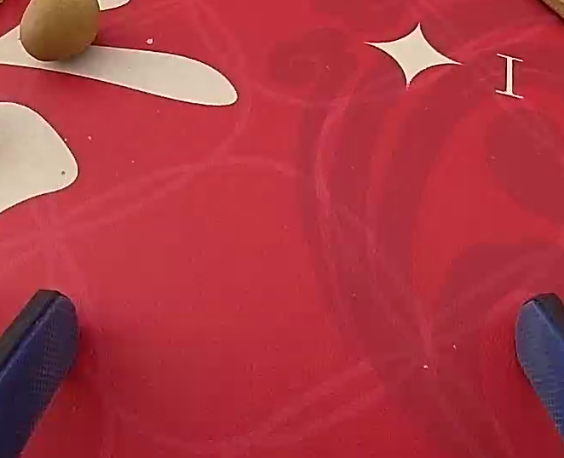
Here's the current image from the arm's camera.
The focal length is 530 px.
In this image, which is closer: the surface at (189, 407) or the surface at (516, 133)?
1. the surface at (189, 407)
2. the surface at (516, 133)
1.

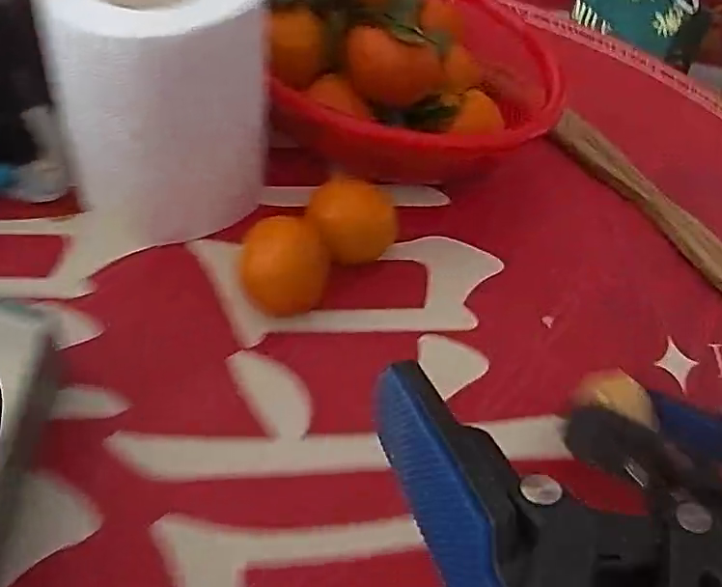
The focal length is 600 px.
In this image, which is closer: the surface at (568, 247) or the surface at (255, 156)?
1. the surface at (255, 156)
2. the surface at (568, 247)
1.

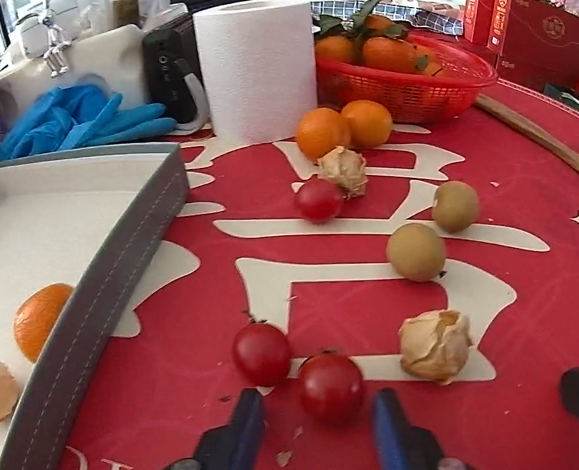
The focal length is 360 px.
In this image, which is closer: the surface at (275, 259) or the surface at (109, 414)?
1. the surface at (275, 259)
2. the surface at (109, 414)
2.

